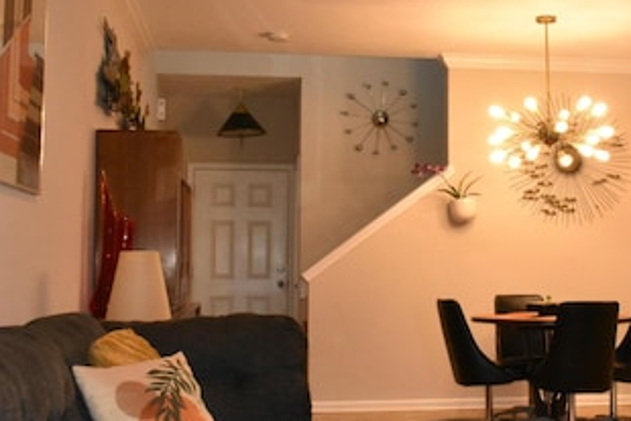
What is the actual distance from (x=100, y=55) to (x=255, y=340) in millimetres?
2060

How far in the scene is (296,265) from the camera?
28.6 ft

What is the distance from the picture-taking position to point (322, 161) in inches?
306

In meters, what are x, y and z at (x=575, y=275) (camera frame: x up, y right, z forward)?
(-0.50, 2.00, 7.29)

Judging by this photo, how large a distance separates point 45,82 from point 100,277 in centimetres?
122

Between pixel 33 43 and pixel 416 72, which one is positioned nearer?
pixel 33 43

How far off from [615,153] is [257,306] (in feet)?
11.8

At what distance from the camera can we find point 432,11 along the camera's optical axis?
600 centimetres

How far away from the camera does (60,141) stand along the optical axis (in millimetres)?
3996

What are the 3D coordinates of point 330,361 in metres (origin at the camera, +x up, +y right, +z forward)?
(-1.11, 0.12, 7.16)

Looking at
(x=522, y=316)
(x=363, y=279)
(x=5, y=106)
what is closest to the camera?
(x=5, y=106)

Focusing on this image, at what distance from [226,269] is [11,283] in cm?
579

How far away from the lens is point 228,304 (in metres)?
9.03

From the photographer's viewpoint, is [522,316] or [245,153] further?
[245,153]

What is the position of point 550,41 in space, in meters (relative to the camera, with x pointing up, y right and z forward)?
(1.20, 1.67, 6.75)

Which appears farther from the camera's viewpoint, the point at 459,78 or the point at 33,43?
the point at 459,78

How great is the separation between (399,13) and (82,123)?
2.40 metres

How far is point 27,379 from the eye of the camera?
2.24 meters

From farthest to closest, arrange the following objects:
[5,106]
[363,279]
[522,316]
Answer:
[363,279] > [522,316] > [5,106]

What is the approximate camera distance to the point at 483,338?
285 inches

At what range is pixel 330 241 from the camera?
7.80 m

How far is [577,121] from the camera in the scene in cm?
715

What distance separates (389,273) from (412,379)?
804 mm
